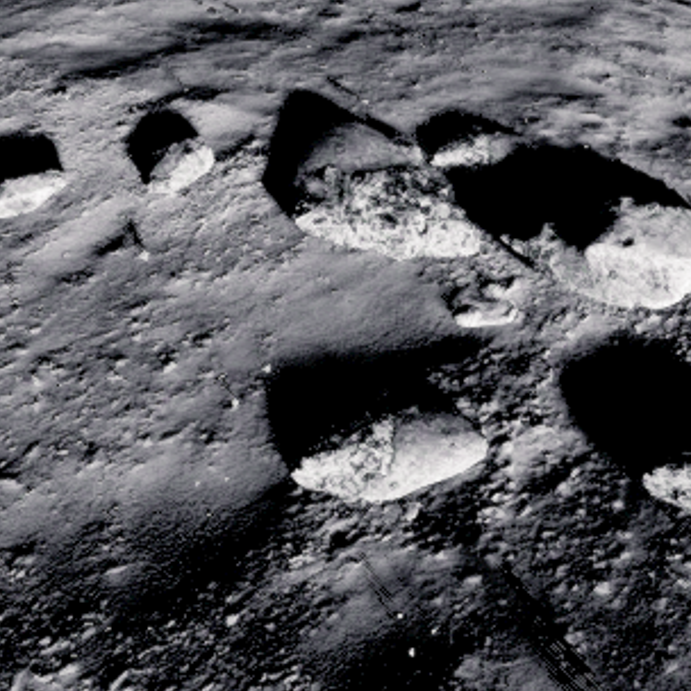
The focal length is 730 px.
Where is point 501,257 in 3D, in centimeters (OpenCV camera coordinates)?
(124, -71, 563)

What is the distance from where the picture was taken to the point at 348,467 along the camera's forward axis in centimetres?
449

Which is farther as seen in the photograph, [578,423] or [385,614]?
[578,423]

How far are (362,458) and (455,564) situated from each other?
2.60 feet

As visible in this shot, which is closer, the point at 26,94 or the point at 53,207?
the point at 53,207

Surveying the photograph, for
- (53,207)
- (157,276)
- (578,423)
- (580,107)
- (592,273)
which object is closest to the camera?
(578,423)

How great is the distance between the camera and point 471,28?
897 cm

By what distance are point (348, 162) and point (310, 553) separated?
10.8 feet

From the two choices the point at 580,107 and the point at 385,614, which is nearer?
the point at 385,614

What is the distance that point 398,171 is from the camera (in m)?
6.10

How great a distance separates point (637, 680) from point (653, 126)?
5.73m

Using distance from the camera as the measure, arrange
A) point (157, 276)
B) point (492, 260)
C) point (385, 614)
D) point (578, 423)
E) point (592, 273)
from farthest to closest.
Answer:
point (157, 276)
point (492, 260)
point (592, 273)
point (578, 423)
point (385, 614)

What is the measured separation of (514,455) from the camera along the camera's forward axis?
4.59m

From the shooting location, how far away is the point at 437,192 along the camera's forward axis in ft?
19.7

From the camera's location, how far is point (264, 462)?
185 inches

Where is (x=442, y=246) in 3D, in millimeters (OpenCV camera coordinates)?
(771, -796, 5632)

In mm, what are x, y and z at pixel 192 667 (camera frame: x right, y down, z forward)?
(-696, 1498, 4004)

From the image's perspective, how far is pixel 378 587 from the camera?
4158 millimetres

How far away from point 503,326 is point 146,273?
9.35 feet

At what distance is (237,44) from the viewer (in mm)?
8474

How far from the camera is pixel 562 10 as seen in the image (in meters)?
9.56

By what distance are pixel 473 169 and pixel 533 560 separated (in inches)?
139

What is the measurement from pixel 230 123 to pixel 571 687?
555 cm
